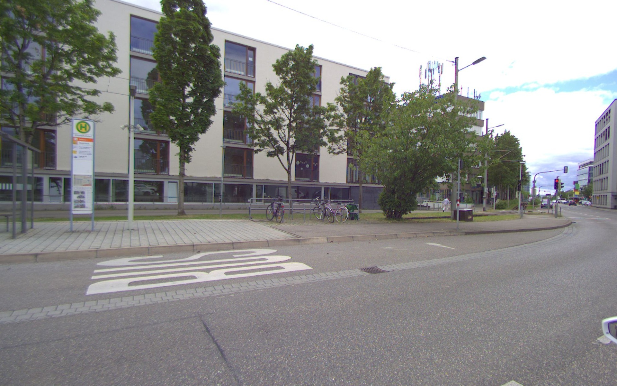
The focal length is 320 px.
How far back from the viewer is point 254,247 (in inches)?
329

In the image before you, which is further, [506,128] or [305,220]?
[506,128]

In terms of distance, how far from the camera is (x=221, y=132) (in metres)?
25.1

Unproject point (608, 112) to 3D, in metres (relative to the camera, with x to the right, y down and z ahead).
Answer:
(60.27, -16.15, 64.09)

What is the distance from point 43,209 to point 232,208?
409 inches

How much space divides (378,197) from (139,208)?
14738mm

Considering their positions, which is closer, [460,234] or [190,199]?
[460,234]

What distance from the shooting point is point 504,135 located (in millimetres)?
54228

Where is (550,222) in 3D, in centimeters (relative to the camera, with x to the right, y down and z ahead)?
(1407, 152, 1856)

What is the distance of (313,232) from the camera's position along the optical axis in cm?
1015

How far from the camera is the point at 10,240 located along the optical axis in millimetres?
7243

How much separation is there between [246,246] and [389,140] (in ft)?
29.0

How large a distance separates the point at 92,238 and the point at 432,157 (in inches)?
554

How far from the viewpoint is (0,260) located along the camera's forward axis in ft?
19.8

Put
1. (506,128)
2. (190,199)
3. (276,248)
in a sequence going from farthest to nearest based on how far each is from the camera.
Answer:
(506,128) → (190,199) → (276,248)

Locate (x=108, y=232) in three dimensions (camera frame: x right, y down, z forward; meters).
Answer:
(-5.57, 0.98, 8.72)

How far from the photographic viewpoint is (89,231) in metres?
8.60

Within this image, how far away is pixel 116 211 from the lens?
17.9m

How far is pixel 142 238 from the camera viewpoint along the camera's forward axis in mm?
8068

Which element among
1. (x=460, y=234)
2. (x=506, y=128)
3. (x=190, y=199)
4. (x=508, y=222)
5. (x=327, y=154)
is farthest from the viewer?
(x=506, y=128)

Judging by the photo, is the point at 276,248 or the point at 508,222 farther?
the point at 508,222

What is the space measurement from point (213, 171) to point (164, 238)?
17304mm

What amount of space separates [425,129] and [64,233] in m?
13.6
